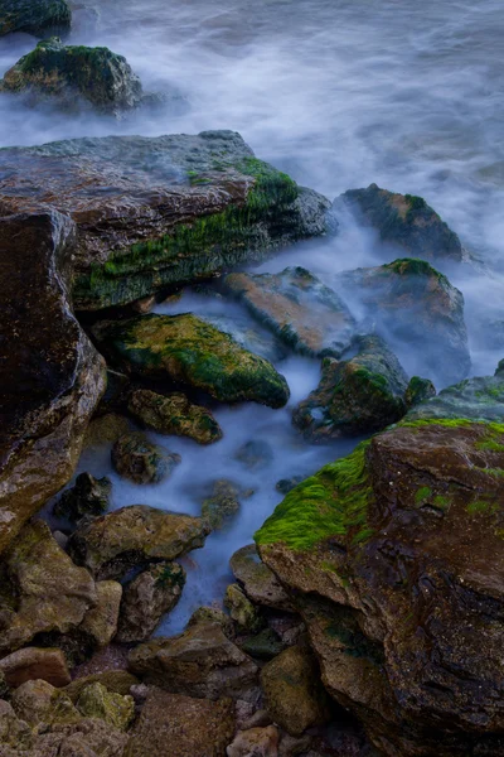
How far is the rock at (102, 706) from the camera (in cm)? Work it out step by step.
Opposite edges: (79, 693), (134, 715)
Physical size ≈ 28.1 cm
Apparent size = √((134 - 79)² + (715 - 693)²) = 59 px
Focal length ≈ 730 px
Depth = focal length · physical size / apparent size = 730 · 28.1 / 59 = 347.7 cm
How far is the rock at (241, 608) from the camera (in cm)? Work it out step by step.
Opposite edges: (229, 584), (255, 633)
Physical size ≈ 31.3 cm
Apparent size = √((255 - 229)² + (633 - 584)²) = 55 px
Depth = focal length · physical size / apparent size = 730 · 31.3 / 55 = 415.4 cm
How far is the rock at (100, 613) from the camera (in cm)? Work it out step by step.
Opposite edges: (117, 582), (95, 643)
Physical size ≈ 35.3 cm
Apparent size = √((117 - 95)² + (643 - 582)²) = 65 px
Depth = focal length · physical size / apparent size = 730 · 35.3 / 65 = 396.4 cm
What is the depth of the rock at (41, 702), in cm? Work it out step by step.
Opposite edges: (11, 704), (74, 704)
Physical size ≈ 28.5 cm
Apparent size = 74 - 11 = 63 px
Depth = focal length · physical size / apparent size = 730 · 28.5 / 63 = 330.2 cm
